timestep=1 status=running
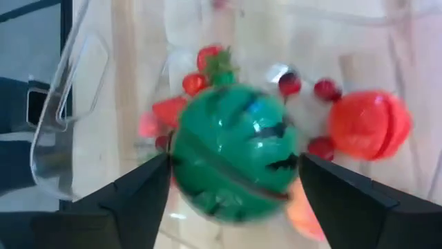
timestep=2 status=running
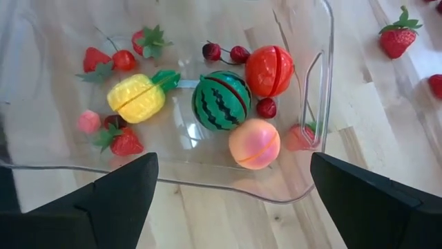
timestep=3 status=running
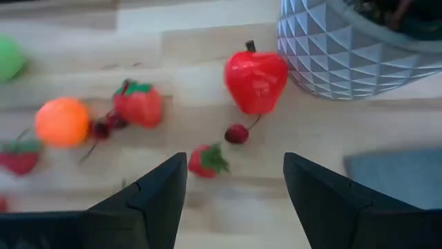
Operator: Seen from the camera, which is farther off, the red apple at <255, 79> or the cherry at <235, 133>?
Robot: The cherry.
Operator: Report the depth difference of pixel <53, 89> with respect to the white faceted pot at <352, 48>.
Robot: 5.8 inches.
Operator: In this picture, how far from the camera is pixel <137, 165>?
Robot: 9.7 inches.
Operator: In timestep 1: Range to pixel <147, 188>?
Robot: 3.0 inches.
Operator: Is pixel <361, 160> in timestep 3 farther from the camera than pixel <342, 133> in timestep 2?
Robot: No.
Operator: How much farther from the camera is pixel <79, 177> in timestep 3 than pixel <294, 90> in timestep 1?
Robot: 1.9 inches.
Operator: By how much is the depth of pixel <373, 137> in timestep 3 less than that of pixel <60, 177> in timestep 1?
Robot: 2.4 inches.
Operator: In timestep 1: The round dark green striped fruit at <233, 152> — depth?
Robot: 3.4 inches.
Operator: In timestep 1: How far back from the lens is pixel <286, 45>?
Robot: 9.0 inches.
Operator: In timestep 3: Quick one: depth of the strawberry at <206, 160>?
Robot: 8.3 inches.
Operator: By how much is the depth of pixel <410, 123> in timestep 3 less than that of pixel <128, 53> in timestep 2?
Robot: 1.8 inches.
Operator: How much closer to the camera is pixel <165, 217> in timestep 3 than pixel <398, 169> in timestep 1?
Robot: 4.7 inches.
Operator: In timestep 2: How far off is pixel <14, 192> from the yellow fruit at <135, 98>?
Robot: 7.6 inches.
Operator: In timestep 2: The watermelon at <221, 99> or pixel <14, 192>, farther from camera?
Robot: Pixel <14, 192>.
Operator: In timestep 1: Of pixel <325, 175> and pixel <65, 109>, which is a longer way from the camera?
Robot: Pixel <65, 109>.
